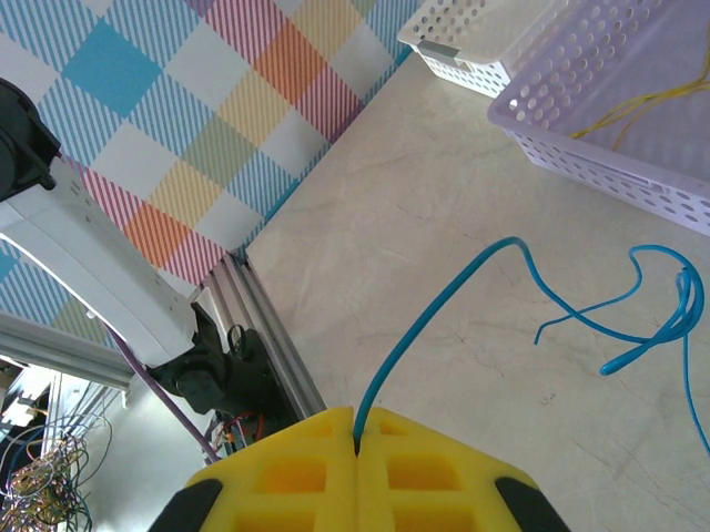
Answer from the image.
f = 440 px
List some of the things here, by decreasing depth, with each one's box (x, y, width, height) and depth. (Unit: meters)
1. tangled wire bundle: [0, 436, 92, 96], 0.669 m
2. colorful checkered cloth: [0, 0, 418, 344], 0.644 m
3. white plastic basket: [398, 0, 183, 98], 0.570 m
4. purple plastic basket: [488, 0, 222, 236], 0.400 m
5. yellow cable: [570, 22, 140, 129], 0.381 m

